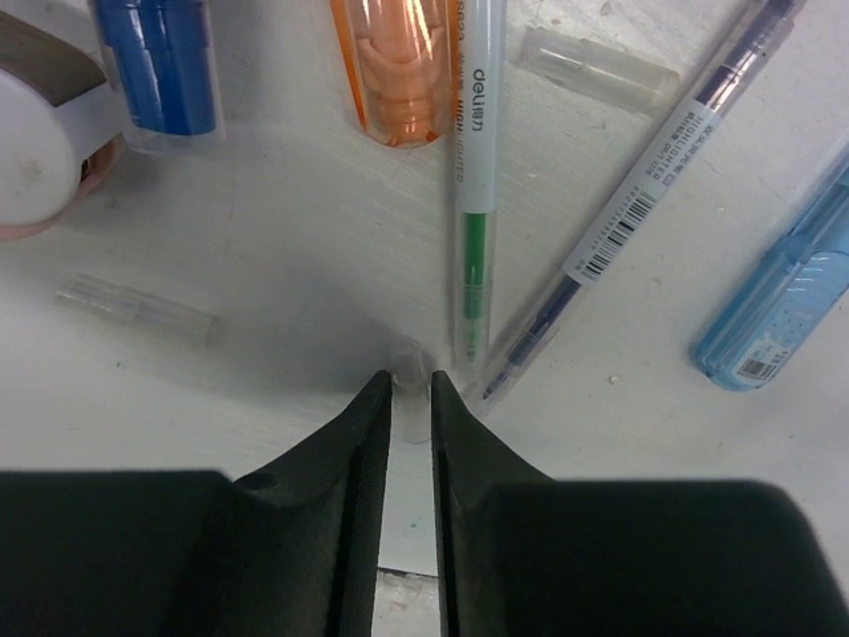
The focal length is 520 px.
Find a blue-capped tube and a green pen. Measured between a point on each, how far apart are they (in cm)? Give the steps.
Blue-capped tube: pixel (161, 68), depth ≈ 8.2 cm
Green pen: pixel (471, 199), depth ≈ 11.6 cm
Gap in the image plane ≈ 5.4 cm
Depth gap = 11.6 - 8.2 = 3.4 cm
Total distance = √(gap in the image plane² + depth gap²) = √(5.4² + 3.4²) = 6.4 cm
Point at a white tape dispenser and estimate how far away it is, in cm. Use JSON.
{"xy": [33, 147], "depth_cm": 8.0}
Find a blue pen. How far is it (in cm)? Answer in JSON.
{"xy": [650, 199], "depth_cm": 12.3}
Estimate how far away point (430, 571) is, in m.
0.208
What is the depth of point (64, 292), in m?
0.120
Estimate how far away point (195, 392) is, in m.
0.142
